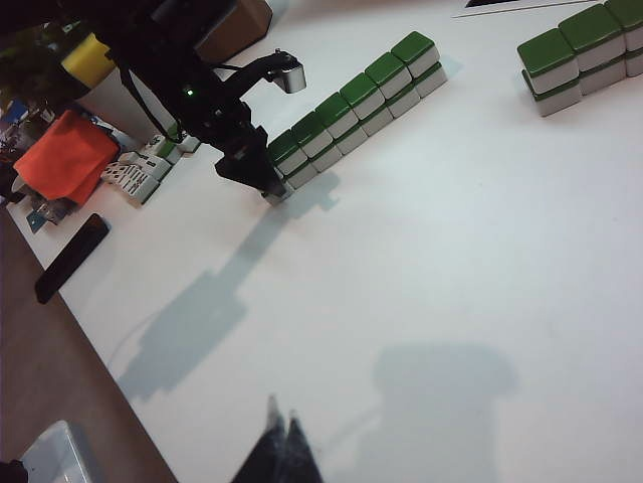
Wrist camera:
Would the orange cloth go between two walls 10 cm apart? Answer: Nope.
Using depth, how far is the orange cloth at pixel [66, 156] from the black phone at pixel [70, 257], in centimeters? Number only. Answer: 22.1
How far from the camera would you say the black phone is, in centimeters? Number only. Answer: 73.8
